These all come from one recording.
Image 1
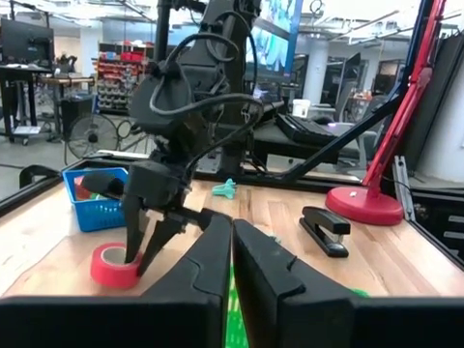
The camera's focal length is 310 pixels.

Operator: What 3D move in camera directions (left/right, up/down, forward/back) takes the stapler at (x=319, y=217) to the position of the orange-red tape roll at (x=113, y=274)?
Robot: 28.2 cm left, 4.5 cm down, 13.8 cm back
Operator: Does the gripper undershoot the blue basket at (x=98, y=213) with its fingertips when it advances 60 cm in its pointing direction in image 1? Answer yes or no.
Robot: no
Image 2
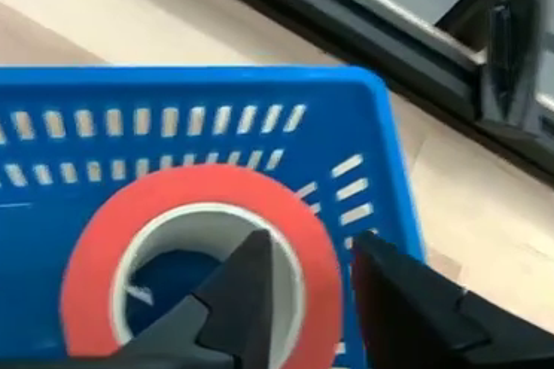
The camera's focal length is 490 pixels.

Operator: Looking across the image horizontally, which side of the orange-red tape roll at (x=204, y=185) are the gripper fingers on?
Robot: right
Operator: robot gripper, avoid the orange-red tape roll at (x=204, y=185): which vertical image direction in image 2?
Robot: down
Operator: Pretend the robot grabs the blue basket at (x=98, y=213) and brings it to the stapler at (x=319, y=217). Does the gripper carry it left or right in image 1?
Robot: right
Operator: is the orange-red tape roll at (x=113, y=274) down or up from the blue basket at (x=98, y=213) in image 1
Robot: down
